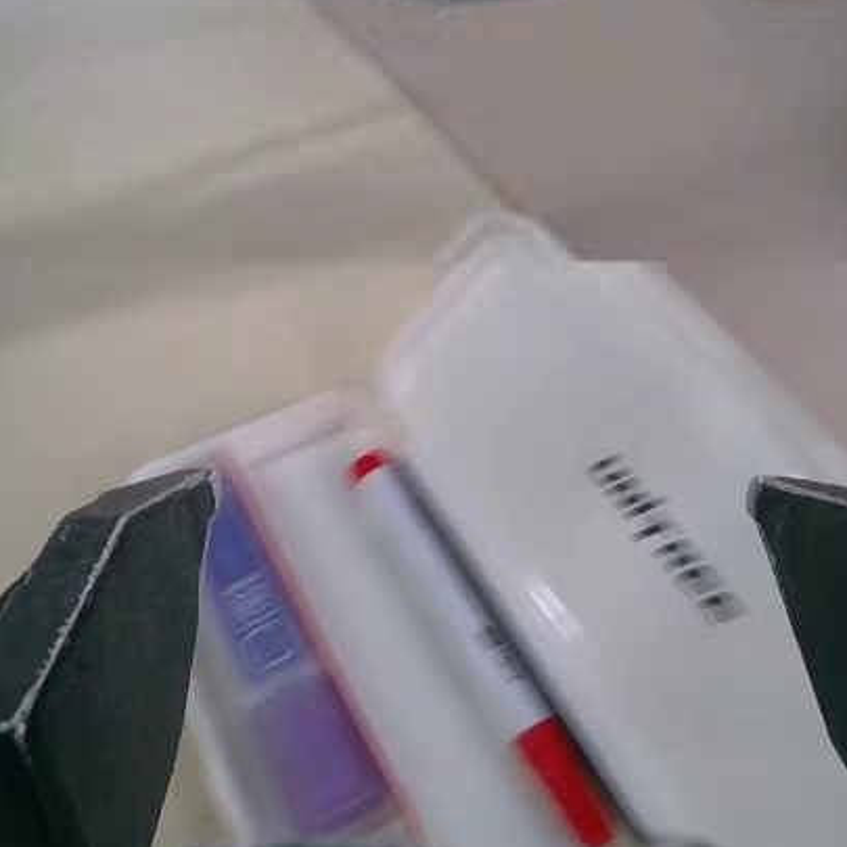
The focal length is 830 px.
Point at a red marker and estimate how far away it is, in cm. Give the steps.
Pixel: (532, 730)
Opposite edges: (358, 458), (606, 843)
Size in the image = sqrt((606 - 358)^2 + (843 - 458)^2) = 458 px
True size ≈ 12.8 cm
Depth = focal length * true size / size in the image = 830 * 12.8 / 458 = 23.2 cm
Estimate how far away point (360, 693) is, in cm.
22.7
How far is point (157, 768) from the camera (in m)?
0.077
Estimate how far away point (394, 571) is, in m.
0.248
